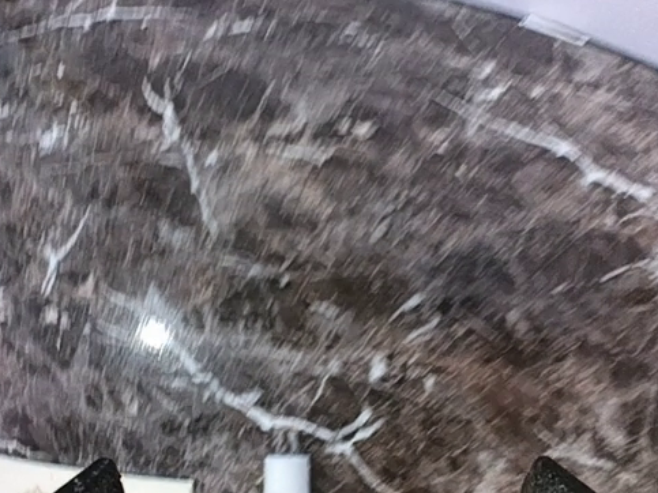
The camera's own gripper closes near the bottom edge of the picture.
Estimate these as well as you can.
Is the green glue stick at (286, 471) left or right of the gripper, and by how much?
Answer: 1.9 cm left
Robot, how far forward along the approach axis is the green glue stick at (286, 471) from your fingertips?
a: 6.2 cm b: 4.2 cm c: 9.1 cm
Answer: c
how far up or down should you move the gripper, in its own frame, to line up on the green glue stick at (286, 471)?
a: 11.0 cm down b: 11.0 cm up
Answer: a
